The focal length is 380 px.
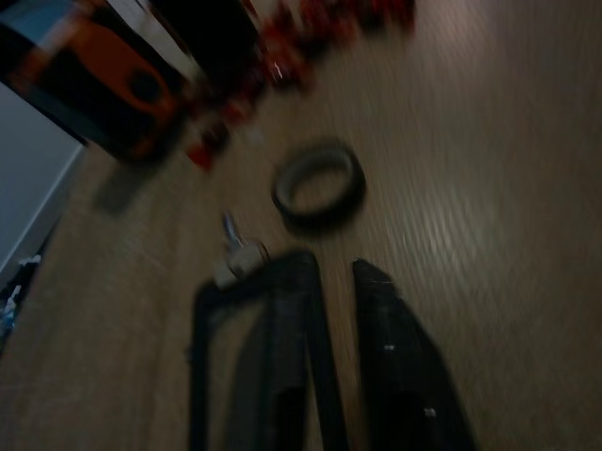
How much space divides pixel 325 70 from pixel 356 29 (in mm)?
39

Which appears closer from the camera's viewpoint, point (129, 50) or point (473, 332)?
point (473, 332)

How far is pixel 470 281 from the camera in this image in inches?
5.33

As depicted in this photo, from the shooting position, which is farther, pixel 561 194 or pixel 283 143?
pixel 283 143

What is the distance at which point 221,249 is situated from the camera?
21.0 cm

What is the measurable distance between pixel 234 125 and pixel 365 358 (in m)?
0.22

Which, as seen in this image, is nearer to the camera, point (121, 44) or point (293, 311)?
point (293, 311)

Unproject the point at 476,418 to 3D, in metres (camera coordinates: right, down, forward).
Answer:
(0.053, 0.059, 0.115)

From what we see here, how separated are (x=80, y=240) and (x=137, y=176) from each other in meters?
0.07

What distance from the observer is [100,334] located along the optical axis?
0.22m

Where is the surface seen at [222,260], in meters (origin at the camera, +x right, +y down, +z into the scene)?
(-0.043, 0.018, 0.203)

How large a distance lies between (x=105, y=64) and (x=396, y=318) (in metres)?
0.27

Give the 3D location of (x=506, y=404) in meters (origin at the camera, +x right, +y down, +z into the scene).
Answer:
(0.061, 0.053, 0.113)

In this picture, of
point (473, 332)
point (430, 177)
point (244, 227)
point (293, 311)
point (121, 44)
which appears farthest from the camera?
point (121, 44)

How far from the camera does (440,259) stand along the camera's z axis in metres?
0.14

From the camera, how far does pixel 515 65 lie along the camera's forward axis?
0.593 ft

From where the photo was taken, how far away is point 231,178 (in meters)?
0.24

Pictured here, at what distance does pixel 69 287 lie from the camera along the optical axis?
0.26 metres

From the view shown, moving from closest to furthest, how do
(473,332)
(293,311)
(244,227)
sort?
(293,311) < (473,332) < (244,227)

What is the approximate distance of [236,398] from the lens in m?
0.07

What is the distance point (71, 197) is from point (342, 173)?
0.880 feet

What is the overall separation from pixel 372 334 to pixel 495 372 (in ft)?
0.21

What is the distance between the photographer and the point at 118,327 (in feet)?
0.71
